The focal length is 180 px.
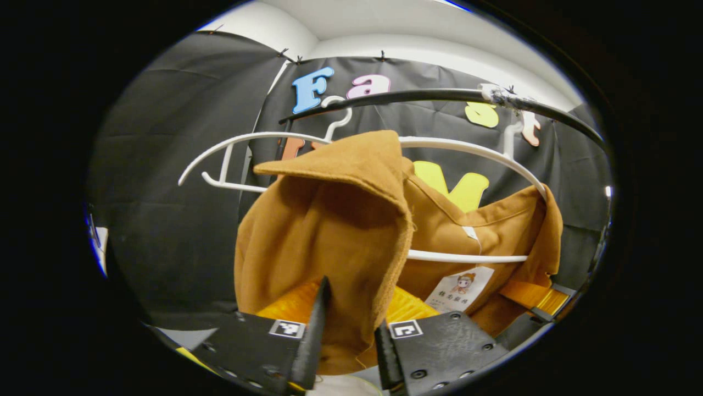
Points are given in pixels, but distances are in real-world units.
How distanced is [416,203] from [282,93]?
0.964m

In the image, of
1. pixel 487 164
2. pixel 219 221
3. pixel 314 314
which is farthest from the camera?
pixel 219 221

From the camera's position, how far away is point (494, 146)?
1.467ft

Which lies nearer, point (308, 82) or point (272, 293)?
point (272, 293)

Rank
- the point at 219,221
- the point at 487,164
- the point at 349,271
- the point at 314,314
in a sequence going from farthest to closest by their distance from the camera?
the point at 219,221 → the point at 487,164 → the point at 349,271 → the point at 314,314

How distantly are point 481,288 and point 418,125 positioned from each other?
24.82 inches

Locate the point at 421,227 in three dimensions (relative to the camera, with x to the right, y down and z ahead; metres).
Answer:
(0.046, 0.021, 0.107)

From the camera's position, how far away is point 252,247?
9.5 cm

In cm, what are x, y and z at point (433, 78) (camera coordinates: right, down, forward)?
(36.1, -61.2, 52.1)

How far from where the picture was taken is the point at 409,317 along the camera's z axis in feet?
0.223

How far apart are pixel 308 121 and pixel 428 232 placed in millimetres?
759

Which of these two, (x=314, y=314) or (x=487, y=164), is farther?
(x=487, y=164)

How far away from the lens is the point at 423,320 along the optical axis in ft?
0.183

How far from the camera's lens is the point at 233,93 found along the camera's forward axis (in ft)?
1.726

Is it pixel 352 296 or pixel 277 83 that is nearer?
pixel 352 296

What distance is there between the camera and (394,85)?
58.5cm

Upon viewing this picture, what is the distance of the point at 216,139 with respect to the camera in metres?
0.537

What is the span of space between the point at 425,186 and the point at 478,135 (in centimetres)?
61.9

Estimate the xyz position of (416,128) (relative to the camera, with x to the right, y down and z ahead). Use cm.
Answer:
(24.1, -29.9, 56.4)

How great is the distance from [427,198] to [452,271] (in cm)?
7.3

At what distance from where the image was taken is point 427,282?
0.386ft

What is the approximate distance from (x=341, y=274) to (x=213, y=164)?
773 millimetres

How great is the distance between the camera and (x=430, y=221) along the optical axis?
10.6 centimetres
